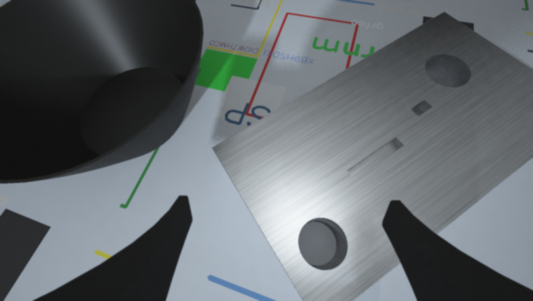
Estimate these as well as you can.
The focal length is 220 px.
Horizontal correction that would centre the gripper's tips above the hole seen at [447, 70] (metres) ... 0.15
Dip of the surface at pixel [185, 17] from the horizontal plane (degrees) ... 63
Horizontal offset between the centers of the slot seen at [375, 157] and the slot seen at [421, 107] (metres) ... 0.05
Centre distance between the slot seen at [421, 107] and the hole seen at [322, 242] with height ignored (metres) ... 0.11
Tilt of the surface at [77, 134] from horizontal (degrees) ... 57
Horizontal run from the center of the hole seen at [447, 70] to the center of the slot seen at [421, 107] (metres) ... 0.04
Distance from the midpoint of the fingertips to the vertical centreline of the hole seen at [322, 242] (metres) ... 0.02
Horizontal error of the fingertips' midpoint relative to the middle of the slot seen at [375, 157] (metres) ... 0.06
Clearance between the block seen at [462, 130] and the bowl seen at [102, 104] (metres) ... 0.03
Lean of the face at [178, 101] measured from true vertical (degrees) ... 24
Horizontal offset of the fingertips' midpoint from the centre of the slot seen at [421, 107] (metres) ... 0.11
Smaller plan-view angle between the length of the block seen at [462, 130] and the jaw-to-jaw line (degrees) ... 34
